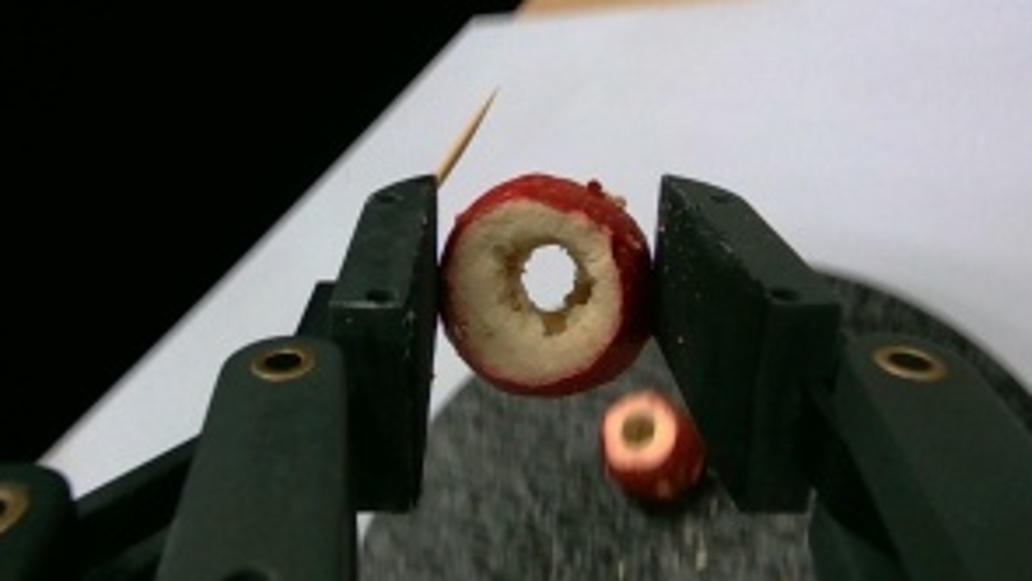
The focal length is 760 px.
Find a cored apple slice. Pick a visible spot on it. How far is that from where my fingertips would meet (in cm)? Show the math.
Where the fingertips would meet: at (541, 236), depth ≈ 11.2 cm
Cored apple slice: at (547, 351), depth ≈ 8.5 cm
Forward = object depth − fingertip depth = 8.5 − 11.2 = -2.7 cm
Right of the fingertips ≈ -0.1 cm
Down from the fingertips ≈ 1.1 cm
Straight-line distance = √(forward² + right² + down²) = √((-2.7)² + (-0.1)² + 1.1²) = 2.9 cm
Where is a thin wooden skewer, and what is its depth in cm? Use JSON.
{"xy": [474, 124], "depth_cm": 50.8}
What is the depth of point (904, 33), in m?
0.331
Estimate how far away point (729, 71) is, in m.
0.386
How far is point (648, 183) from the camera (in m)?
0.358
